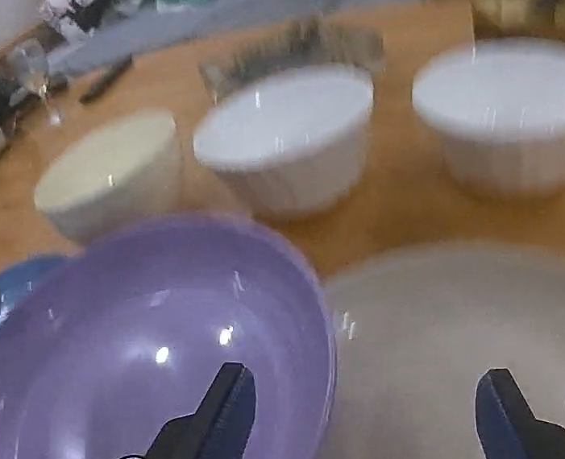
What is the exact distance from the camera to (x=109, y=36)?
5.927 feet

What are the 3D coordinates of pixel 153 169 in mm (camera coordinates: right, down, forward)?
(-85, -39, 318)

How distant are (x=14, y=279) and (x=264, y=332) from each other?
0.242 meters

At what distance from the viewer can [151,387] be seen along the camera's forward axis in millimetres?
234

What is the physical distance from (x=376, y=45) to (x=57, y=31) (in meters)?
2.115

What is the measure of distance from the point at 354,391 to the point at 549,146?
159mm

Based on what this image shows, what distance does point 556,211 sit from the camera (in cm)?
27.0

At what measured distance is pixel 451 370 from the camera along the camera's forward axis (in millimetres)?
205

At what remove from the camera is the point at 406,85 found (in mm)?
452

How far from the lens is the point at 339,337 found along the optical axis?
225 mm

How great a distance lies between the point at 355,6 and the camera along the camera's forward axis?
3.742 feet

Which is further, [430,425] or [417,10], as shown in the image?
[417,10]

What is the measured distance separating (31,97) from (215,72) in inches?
21.42

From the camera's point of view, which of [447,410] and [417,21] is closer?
[447,410]

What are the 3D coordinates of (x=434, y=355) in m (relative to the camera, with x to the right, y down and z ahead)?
(0.068, 0.057, 0.212)

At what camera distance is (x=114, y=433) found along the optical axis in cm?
22.1

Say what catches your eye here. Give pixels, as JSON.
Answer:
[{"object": "clear plate", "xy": [524, 348]}]

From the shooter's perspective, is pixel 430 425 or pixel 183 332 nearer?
pixel 430 425
